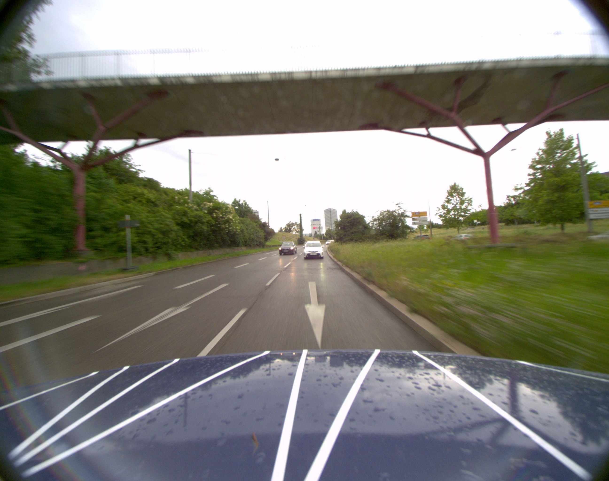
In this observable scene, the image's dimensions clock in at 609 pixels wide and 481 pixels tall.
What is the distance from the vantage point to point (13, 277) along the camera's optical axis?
295 inches

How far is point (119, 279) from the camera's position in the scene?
960 centimetres

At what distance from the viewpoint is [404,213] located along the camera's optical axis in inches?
1038

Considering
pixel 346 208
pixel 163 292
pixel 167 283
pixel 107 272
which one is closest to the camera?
pixel 163 292

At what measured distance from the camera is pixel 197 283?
30.5ft

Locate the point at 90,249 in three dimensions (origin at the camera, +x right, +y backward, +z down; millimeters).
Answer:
(-11058, -10992, 353)

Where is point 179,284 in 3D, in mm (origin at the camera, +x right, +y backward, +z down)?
(-5386, -9127, 1762)

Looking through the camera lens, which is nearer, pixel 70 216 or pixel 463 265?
pixel 463 265

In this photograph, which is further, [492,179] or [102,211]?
[102,211]

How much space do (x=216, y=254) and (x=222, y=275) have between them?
42.1ft

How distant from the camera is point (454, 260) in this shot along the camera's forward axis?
8147 mm

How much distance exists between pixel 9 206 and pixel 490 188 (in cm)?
1992

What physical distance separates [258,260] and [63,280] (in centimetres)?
1229

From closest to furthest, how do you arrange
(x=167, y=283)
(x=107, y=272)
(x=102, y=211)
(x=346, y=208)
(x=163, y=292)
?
1. (x=163, y=292)
2. (x=167, y=283)
3. (x=107, y=272)
4. (x=102, y=211)
5. (x=346, y=208)

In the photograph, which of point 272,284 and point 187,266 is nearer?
point 272,284

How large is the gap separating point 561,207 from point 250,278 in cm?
3762

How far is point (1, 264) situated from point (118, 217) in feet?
18.7

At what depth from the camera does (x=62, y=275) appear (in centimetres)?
898

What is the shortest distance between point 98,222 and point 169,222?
3.82 meters

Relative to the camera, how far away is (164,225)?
49.3 feet

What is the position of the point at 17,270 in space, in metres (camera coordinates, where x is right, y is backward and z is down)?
(-10.36, -7.68, 1.01)

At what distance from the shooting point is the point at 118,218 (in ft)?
41.4

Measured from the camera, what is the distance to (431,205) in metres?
49.5
